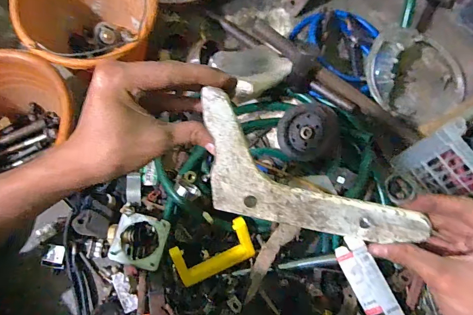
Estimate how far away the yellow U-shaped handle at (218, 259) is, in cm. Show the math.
Opposite edges: (175, 269), (250, 234)
Actual size: about 13.8 cm
Apparent size = sqrt((250 - 175)^2 + (269 - 234)^2) = 83 px
Focal length: about 330 px
Distance from the camera = focal length * actual size / apparent size = 330 * 13.8 / 83 = 54.9 cm
